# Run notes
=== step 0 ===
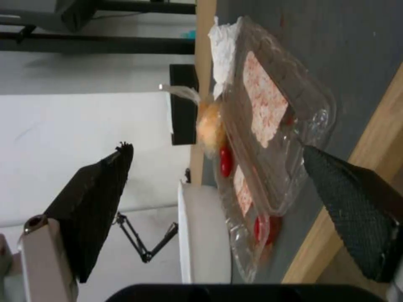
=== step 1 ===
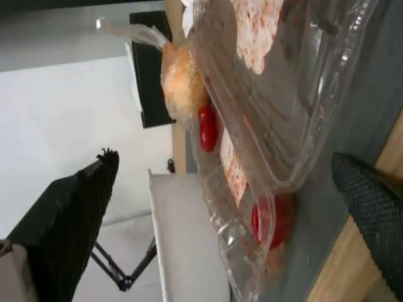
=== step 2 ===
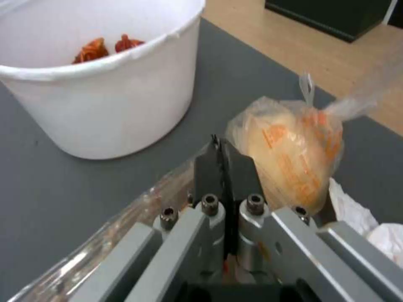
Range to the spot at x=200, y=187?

Approximately 0.106 m

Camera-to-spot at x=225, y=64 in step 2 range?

Approximately 0.328 m

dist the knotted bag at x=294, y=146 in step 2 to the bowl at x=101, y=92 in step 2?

Approximately 0.153 m

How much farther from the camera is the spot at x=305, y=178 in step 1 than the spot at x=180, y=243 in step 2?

0.074 m

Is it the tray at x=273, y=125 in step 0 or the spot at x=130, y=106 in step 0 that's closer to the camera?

The tray at x=273, y=125 in step 0

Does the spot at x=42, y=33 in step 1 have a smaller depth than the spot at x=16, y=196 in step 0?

Yes

